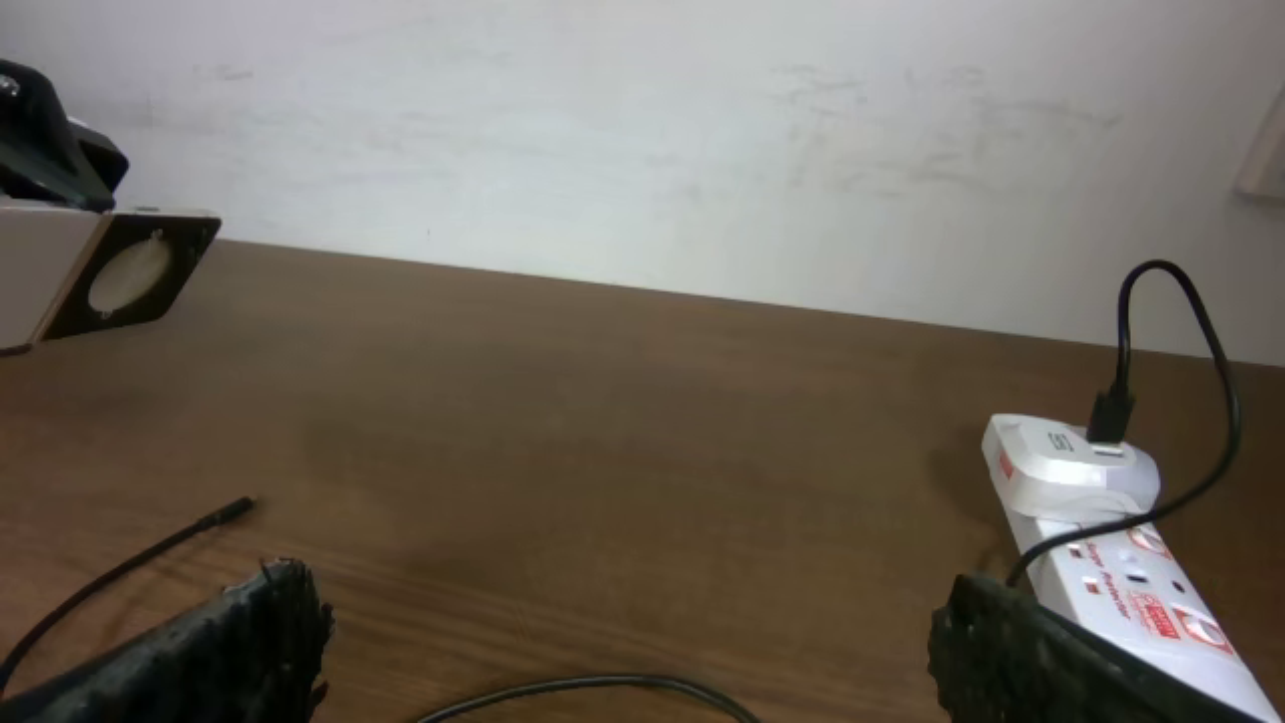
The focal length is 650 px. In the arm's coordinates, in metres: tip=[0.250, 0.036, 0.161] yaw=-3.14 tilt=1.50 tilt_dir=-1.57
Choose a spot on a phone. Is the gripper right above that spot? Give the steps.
Phone: at (121, 272)
Spot straight below the gripper: below the picture
Offset right in the picture ≈ -0.239 m
Offset up in the picture ≈ 0.211 m
Picture right, in the arm's axes = (cos(yaw), sin(yaw)) = (cos(-3.14), sin(-3.14)) = (-1.000, -0.002)
Picture up, in the arm's axes = (-sin(yaw), cos(yaw)) = (0.002, -1.000)
Move = offset right × picture right + offset up × picture up = -0.239 × (-1.000, -0.002) + 0.211 × (0.002, -1.000) = (0.239, -0.211) m
Target = tip + move = (0.250, 0.036) + (0.239, -0.211) = (0.489, -0.175) m
Distance to move = √(0.239² + (-0.211)²) = 0.319 m
Lined up (within 0.02 m)? 0.319 ≥ 0.02, so no
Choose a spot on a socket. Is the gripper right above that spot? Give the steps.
Socket: at (1125, 551)
Spot straight below the gripper: below the picture
Offset right in the picture ≈ 0.238 m
Offset up in the picture ≈ 0.165 m
Picture right, in the arm's axes = (cos(yaw), sin(yaw)) = (cos(-3.14), sin(-3.14)) = (-1.000, -0.002)
Picture up, in the arm's axes = (-sin(yaw), cos(yaw)) = (0.002, -1.000)
Move = offset right × picture right + offset up × picture up = 0.238 × (-1.000, -0.002) + 0.165 × (0.002, -1.000) = (-0.238, -0.165) m
Target = tip + move = (0.250, 0.036) + (-0.238, -0.165) = (0.012, -0.129) m
Distance to move = √((-0.238)² + (-0.165)²) = 0.290 m
Lined up (within 0.02 m)? 0.290 ≥ 0.02, so no
